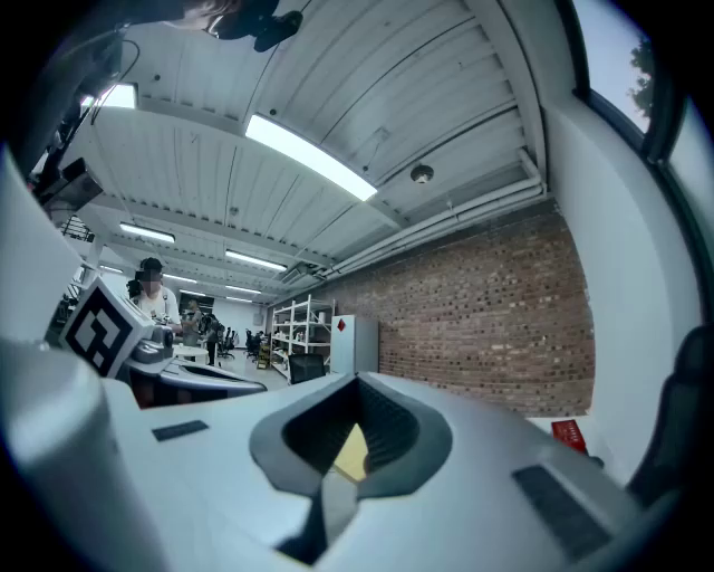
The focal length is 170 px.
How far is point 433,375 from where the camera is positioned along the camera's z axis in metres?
1.824

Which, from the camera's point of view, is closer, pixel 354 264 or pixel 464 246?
pixel 464 246

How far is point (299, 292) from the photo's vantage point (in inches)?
189.45

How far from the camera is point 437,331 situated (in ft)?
6.290

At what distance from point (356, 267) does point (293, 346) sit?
2.517 meters

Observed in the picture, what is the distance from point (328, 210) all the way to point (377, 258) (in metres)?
1.101

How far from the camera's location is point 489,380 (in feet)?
4.473

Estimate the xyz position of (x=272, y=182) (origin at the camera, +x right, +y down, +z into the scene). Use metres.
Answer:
(-0.990, -1.226, 1.632)

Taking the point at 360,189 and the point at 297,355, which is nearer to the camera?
the point at 360,189

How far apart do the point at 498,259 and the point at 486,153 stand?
3.660 ft

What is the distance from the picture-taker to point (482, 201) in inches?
53.36

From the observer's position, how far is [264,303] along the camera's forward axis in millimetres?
5330

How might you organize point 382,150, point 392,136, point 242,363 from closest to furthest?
1. point 392,136
2. point 382,150
3. point 242,363

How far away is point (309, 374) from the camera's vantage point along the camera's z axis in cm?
187.7

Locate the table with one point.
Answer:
(351, 453)

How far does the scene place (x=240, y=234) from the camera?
2.441 m

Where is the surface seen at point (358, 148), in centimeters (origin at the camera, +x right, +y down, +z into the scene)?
(-0.1, -130.0, 129.0)

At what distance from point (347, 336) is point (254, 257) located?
7.309ft
